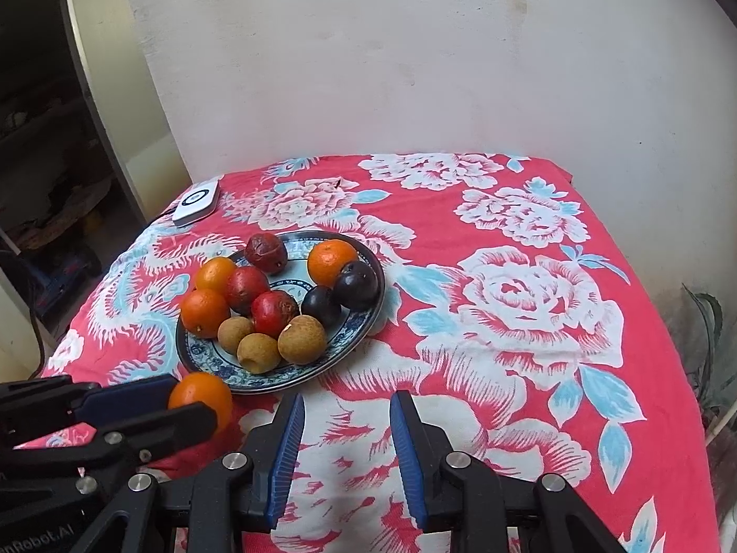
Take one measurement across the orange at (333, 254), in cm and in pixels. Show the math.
Actual size ≈ 3.2 cm
Endpoints: (312, 278), (345, 242)
Apparent size = √((345 - 312)² + (278 - 242)²) = 49 px
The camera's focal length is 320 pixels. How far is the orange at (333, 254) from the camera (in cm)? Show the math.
Depth = focal length · actual size / apparent size = 320 · 3.2 / 49 = 20.9 cm
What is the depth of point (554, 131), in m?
0.309
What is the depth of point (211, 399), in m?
0.136
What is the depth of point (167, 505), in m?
0.062
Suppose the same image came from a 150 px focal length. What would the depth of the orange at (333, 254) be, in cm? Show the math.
Depth = focal length · actual size / apparent size = 150 · 3.2 / 49 = 9.8 cm
